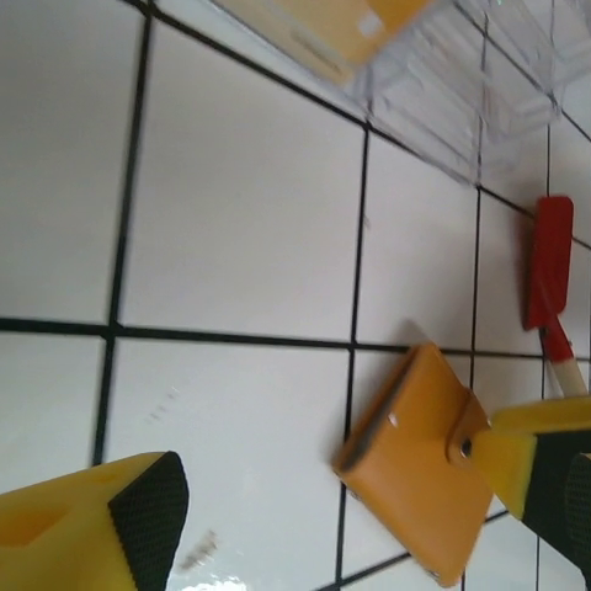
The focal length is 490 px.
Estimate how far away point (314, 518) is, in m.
0.20
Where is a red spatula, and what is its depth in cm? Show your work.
Location: (550, 257)
Edges: (544, 198), (557, 378)
Apparent span = √((557 - 544)² + (378 - 198)²) = 180 px
True span ≈ 12.9 cm
Depth = focal length · true span / apparent span = 490 · 12.9 / 180 = 35.1 cm
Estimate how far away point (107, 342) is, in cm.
14.0
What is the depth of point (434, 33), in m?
0.26
